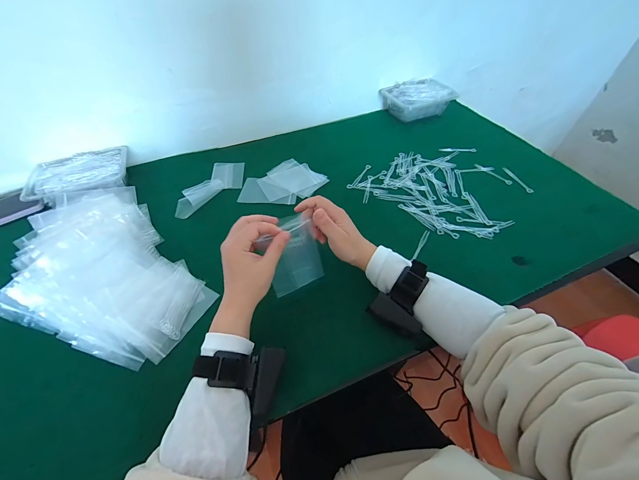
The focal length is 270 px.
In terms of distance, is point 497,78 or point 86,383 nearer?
point 86,383

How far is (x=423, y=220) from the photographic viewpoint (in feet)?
1.672

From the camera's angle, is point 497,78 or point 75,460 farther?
point 497,78

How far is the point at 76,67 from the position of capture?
67.0 centimetres

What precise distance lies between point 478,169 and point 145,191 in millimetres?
703

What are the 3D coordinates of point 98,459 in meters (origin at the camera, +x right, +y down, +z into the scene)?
(-0.438, 0.433, 0.537)

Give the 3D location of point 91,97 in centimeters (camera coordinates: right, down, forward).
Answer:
(-59.4, -37.1, 70.8)

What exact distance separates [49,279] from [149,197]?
22.3cm

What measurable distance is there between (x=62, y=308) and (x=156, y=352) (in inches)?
4.96

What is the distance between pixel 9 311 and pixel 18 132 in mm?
582

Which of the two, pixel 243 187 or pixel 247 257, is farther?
pixel 243 187

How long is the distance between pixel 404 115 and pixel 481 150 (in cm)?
20.6

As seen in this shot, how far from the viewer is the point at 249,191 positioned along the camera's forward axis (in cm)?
57.2

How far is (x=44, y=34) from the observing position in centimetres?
61.8

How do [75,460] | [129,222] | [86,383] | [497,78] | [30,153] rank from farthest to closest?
[497,78] > [30,153] > [86,383] > [75,460] > [129,222]

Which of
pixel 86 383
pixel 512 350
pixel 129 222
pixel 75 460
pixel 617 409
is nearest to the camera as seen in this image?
pixel 617 409

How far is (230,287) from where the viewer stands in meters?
0.331

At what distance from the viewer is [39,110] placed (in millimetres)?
672

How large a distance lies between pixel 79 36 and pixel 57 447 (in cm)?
88.0

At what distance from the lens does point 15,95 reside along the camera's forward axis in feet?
2.084

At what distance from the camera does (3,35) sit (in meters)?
0.585

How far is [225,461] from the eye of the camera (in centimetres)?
25.6

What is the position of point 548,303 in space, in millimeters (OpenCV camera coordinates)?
(1166, 326, 1382)
